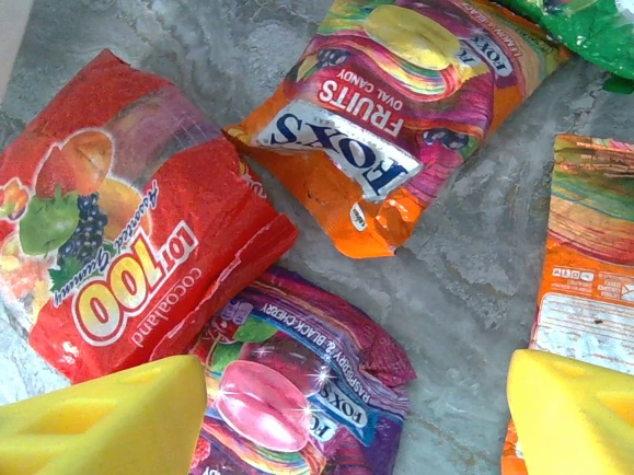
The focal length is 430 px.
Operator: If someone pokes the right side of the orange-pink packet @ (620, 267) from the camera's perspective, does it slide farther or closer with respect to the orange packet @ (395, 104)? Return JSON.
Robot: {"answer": "closer"}
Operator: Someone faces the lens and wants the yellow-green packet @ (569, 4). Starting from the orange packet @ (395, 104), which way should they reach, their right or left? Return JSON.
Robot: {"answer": "left"}
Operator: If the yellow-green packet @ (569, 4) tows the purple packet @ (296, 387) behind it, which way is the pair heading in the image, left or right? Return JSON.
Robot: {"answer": "right"}
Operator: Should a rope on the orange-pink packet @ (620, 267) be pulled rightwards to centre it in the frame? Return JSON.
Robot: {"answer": "no"}
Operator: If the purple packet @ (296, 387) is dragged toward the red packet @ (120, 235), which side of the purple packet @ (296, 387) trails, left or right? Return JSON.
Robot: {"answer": "right"}
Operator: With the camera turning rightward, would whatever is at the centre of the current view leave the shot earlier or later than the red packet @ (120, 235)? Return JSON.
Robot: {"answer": "later"}
